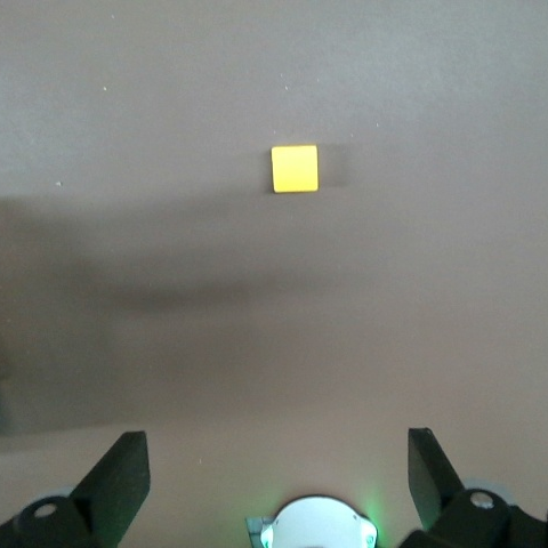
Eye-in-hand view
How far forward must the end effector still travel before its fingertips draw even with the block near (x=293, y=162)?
About 13.3 inches.
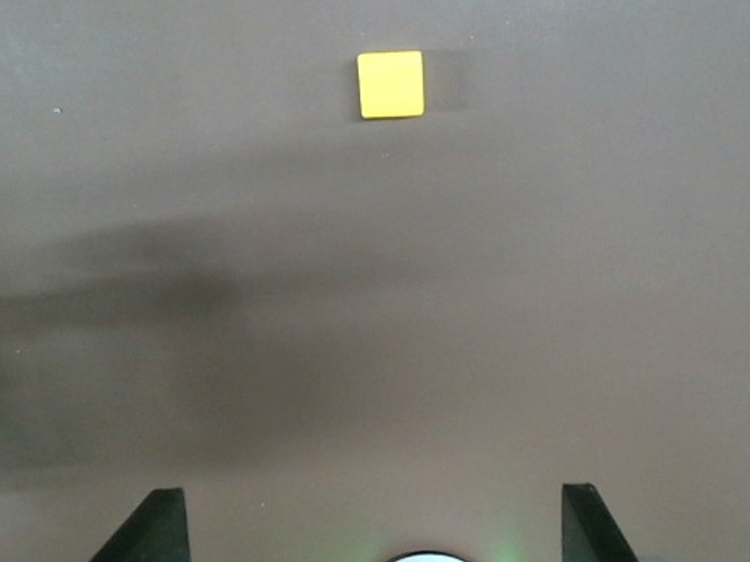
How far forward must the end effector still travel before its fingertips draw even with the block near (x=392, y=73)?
About 13.7 inches.
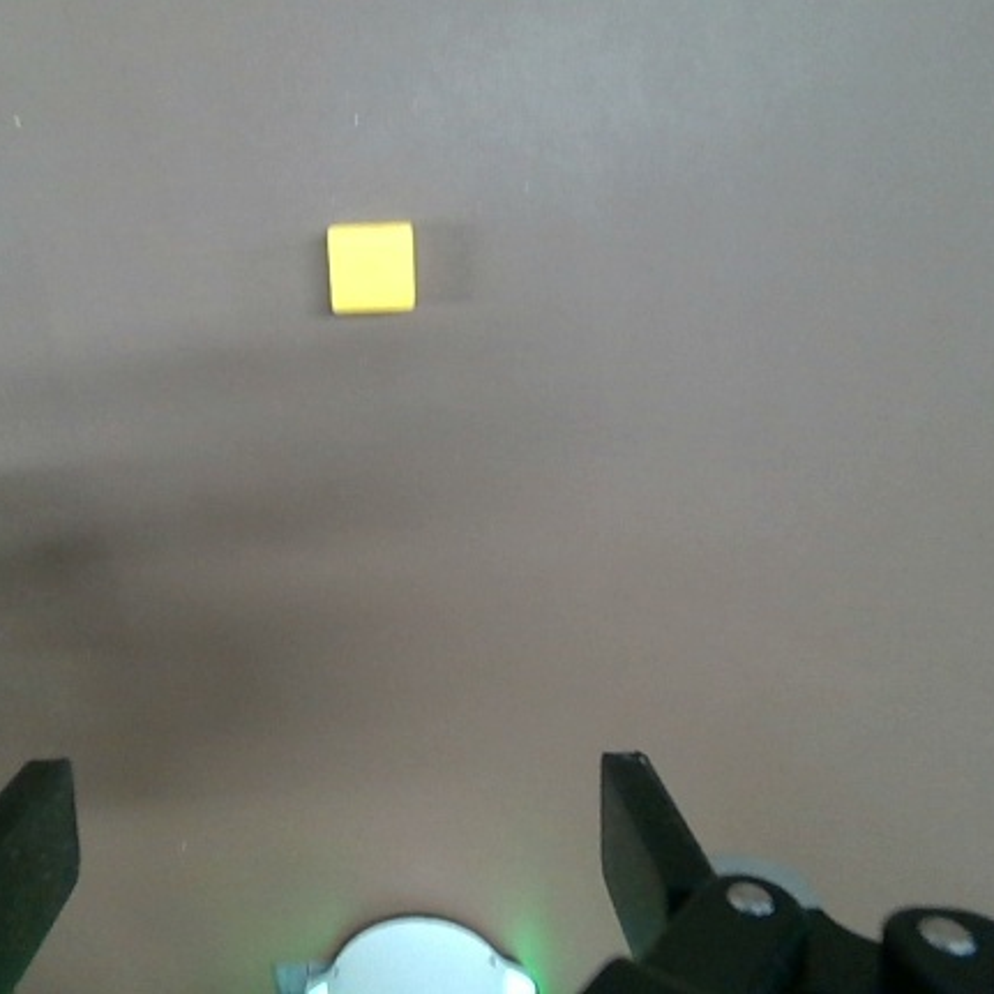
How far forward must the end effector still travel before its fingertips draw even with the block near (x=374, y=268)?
About 14.7 inches.
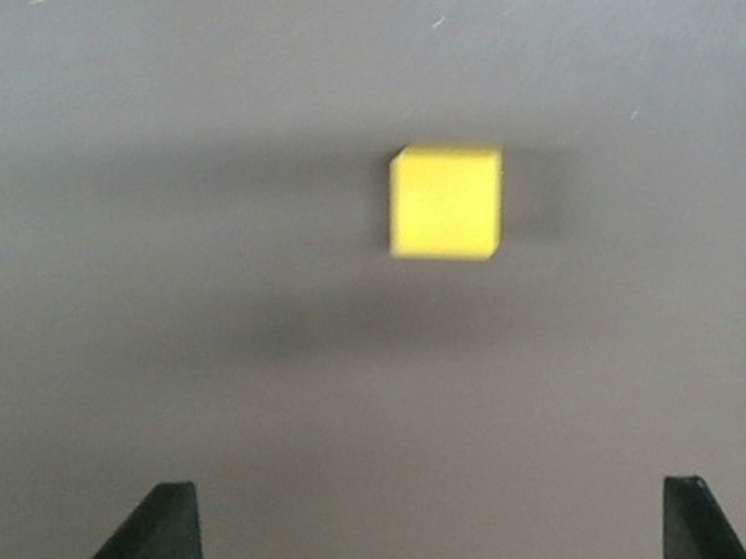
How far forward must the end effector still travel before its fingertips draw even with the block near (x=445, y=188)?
About 8.6 inches.
